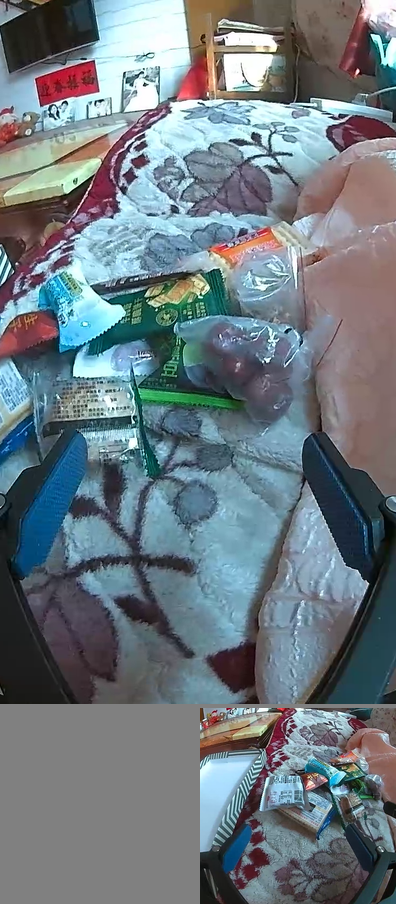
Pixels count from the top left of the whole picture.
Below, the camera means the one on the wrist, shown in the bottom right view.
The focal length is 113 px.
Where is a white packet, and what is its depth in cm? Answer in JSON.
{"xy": [283, 794], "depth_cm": 16.3}
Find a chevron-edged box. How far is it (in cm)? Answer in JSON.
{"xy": [241, 792], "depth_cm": 17.0}
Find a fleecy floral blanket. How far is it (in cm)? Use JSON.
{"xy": [300, 858], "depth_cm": 13.9}
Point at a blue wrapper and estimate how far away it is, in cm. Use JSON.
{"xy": [324, 771], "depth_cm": 20.6}
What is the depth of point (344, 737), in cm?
43.6
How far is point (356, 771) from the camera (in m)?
0.227
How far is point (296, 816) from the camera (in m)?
0.166
